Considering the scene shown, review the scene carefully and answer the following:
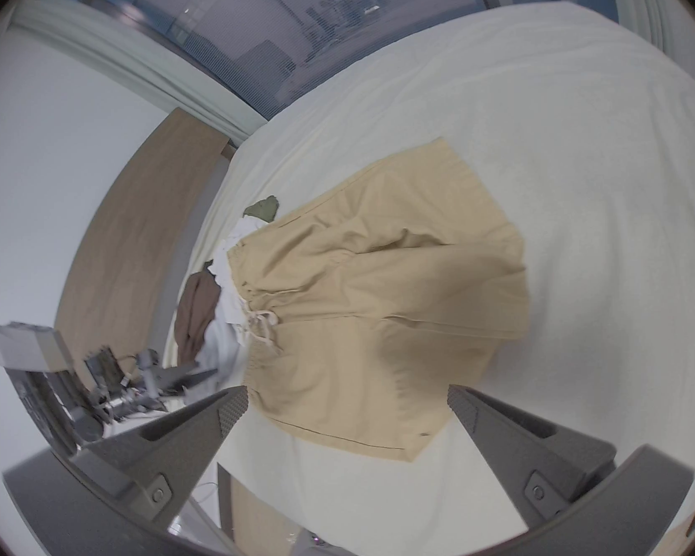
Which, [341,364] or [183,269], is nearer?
[341,364]

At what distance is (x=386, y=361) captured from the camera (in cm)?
22.7

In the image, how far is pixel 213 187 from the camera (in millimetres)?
1034

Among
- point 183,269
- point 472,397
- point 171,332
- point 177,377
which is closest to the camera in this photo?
point 472,397

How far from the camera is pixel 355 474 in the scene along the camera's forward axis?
0.195 meters

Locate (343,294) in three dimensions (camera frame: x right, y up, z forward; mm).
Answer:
(-5, -21, 284)

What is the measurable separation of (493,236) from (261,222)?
0.451 metres

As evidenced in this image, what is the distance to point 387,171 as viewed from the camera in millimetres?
311

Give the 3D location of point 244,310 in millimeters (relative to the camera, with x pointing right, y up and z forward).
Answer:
(-205, -64, 403)

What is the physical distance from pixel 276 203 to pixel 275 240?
0.664ft

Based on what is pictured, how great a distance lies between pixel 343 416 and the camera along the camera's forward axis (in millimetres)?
233

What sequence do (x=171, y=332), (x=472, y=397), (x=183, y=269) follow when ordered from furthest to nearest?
(x=183, y=269)
(x=171, y=332)
(x=472, y=397)

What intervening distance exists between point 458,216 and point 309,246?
20.7cm

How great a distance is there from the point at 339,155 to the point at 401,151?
0.500ft

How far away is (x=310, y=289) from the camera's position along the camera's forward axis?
0.316 m

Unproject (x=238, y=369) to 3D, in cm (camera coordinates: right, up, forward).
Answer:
(-22.1, -18.4, 38.7)

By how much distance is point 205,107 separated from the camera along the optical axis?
843mm

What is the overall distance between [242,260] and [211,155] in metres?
1.046

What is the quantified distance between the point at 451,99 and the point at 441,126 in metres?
0.083

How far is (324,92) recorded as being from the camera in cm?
68.1

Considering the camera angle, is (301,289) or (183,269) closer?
(301,289)

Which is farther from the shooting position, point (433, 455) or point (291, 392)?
point (291, 392)

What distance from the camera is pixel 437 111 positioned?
1.003 ft
